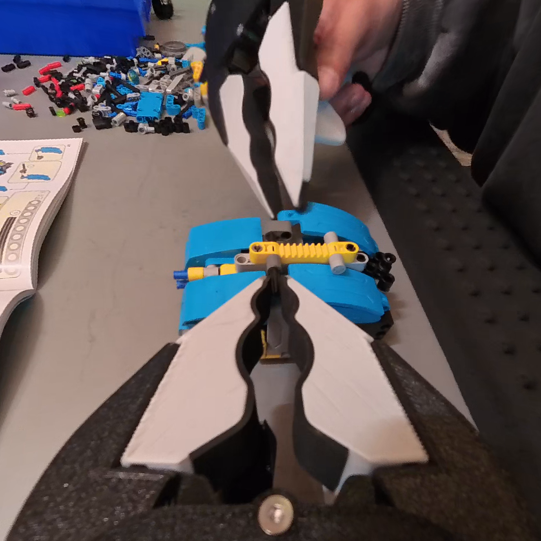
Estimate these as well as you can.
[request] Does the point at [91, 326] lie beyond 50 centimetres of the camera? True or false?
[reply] False
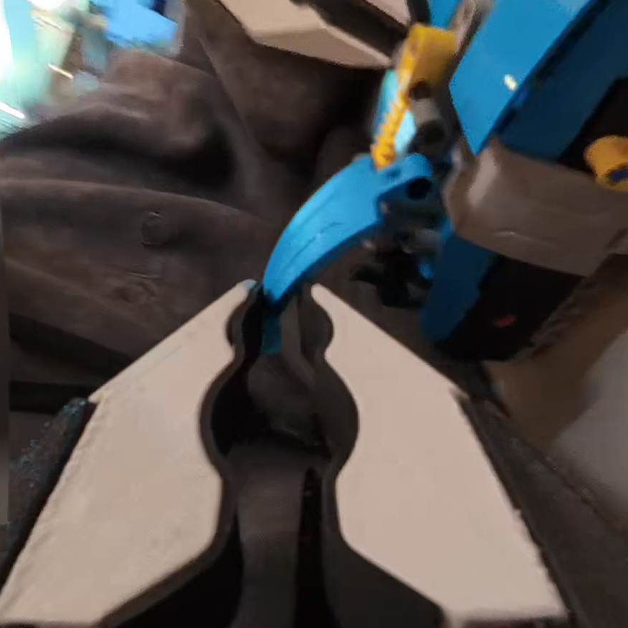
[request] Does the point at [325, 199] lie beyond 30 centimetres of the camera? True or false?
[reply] False
